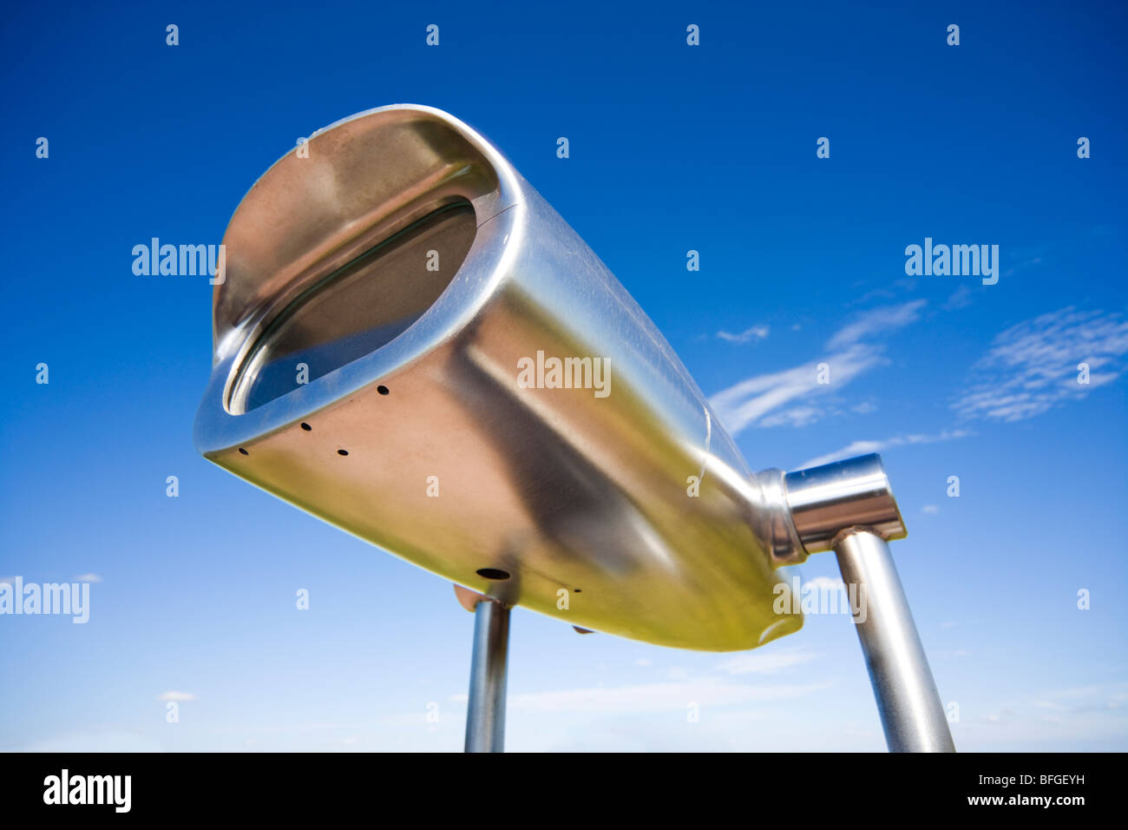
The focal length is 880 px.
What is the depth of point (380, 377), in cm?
54.1
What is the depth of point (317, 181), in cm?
66.6
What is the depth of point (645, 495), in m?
0.661
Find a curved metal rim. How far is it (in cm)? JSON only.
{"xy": [394, 352], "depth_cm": 54.2}
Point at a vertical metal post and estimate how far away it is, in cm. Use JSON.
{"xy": [892, 647], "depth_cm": 67.9}
